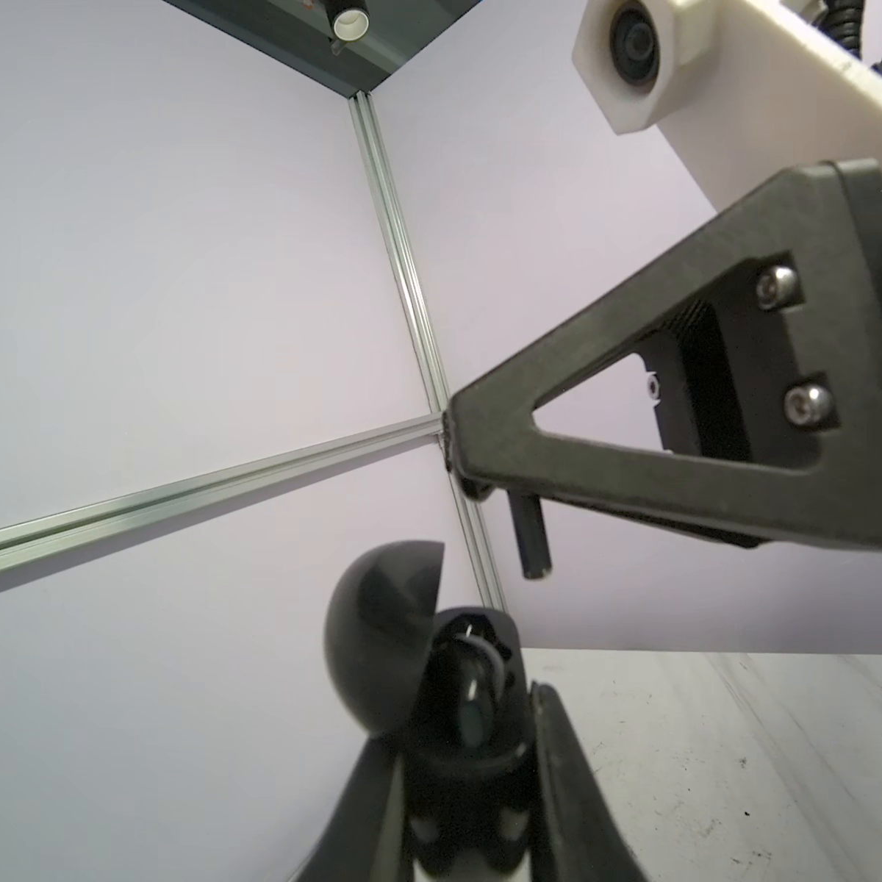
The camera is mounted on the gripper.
Prompt: What's the black charging case's width in cm?
Response: Approx. 2.0 centimeters.

Prompt: Any idea how far the black charging case at pixel [385, 633] is from the black earbud at pixel [532, 533] in cm?
Response: Approx. 3.3 centimeters.

